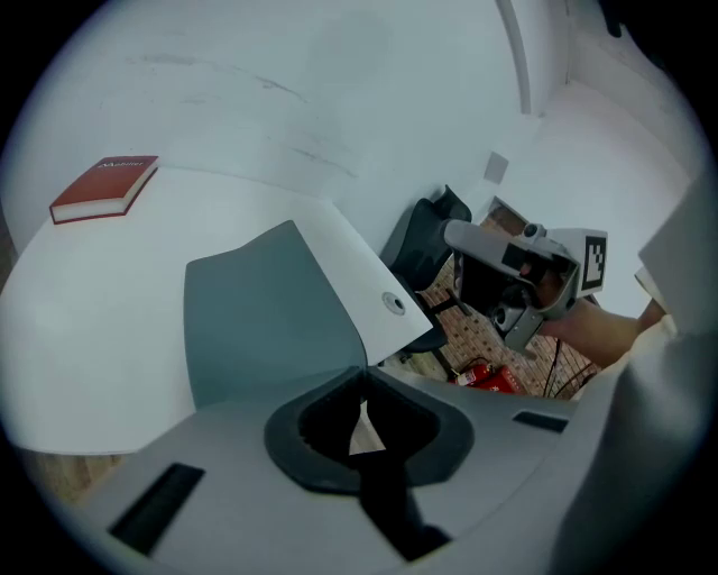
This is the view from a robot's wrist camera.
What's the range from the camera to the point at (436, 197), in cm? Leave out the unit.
94.2
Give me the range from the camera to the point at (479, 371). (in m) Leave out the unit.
1.145
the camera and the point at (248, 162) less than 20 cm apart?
no
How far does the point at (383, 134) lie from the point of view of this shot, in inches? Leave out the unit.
19.7
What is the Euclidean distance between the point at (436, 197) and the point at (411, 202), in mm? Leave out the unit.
228
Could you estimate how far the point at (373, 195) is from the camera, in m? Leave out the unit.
0.719
